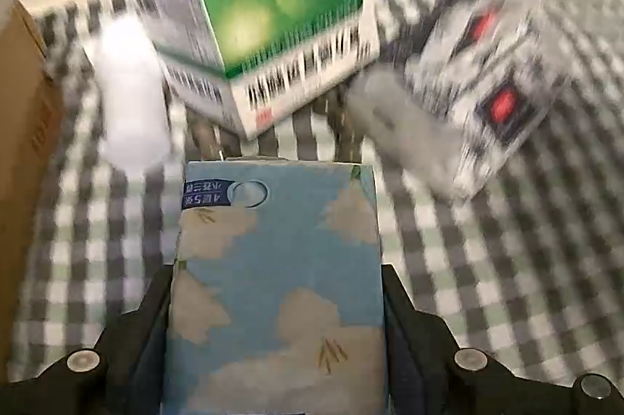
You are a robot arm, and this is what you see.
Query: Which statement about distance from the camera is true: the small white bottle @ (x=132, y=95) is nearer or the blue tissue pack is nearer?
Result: the blue tissue pack is nearer
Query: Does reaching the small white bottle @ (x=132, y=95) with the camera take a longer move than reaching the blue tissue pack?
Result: yes
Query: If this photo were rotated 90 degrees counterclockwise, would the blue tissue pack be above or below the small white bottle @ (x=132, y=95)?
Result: above
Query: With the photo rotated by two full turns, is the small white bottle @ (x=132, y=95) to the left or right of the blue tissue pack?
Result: left
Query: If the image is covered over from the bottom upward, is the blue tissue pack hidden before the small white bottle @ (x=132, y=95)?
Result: yes
